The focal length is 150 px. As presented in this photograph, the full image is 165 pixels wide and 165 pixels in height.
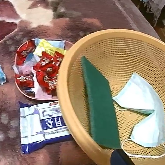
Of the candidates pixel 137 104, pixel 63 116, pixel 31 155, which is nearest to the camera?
pixel 63 116

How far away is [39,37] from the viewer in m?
0.348

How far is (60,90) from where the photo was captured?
0.640 feet

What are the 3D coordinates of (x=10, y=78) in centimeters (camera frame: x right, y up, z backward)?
(-14.2, 1.1, -28.2)

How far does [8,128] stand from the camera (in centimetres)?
23.6

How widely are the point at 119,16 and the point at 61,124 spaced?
1.306 ft

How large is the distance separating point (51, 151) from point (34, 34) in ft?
0.890

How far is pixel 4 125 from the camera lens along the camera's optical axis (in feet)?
0.778

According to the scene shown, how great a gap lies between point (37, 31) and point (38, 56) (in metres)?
0.094

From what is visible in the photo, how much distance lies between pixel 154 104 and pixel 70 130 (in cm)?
19.0

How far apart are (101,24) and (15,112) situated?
0.335m

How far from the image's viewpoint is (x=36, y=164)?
218 mm

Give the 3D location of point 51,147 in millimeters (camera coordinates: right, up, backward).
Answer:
(-51, -112, -242)

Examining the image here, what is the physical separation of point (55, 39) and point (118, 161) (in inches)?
11.38

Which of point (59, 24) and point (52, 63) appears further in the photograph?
point (59, 24)

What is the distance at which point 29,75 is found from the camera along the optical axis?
28.5cm

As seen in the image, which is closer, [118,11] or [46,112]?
[46,112]

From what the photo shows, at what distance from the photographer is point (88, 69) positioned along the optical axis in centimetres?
25.6

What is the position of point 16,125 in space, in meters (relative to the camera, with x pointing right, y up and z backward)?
(-0.116, -0.075, -0.245)

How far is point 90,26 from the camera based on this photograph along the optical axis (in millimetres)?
408

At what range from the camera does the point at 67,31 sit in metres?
0.379

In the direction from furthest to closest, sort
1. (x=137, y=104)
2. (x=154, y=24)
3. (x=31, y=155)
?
(x=154, y=24) → (x=137, y=104) → (x=31, y=155)

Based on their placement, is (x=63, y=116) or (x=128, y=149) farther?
(x=128, y=149)
